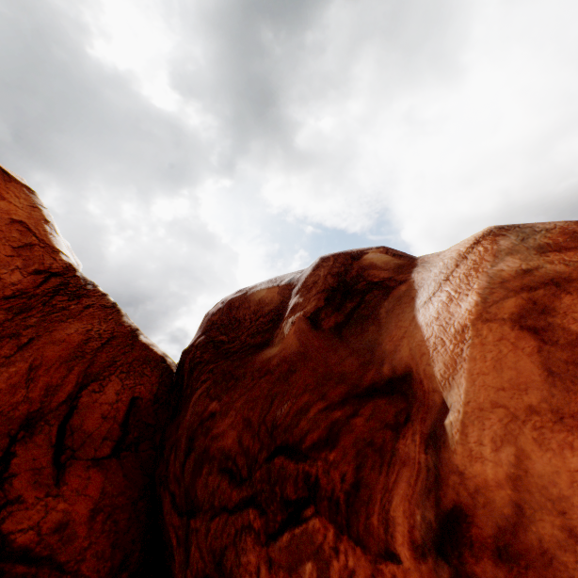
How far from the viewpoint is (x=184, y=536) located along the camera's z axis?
7.46m

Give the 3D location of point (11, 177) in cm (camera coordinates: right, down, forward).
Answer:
(-1005, -402, 1090)

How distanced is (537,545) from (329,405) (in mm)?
3416

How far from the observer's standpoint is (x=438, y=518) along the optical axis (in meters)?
3.42

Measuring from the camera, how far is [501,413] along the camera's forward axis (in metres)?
3.38

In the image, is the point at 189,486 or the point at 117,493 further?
the point at 117,493

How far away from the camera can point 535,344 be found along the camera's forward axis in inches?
137

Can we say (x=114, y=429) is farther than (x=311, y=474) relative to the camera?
Yes

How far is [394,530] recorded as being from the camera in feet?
12.2

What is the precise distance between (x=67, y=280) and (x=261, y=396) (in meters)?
8.78

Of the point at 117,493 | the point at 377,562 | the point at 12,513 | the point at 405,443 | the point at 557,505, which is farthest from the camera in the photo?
the point at 117,493

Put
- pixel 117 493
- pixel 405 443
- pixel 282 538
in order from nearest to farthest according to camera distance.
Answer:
pixel 405 443
pixel 282 538
pixel 117 493

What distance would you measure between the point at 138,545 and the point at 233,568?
537 centimetres

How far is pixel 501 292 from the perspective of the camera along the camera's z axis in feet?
13.5

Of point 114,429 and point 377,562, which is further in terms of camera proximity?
point 114,429

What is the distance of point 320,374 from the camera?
6.54 metres

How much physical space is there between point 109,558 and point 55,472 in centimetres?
273

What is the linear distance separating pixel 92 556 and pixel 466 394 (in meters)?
10.0

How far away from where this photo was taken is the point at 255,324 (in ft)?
37.1

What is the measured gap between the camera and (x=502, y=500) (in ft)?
10.0

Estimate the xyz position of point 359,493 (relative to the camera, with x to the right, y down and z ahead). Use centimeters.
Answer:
(103, 300, 440)

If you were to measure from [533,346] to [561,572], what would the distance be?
203 centimetres

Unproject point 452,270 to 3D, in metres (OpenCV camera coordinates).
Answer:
(2.96, -0.32, 5.47)
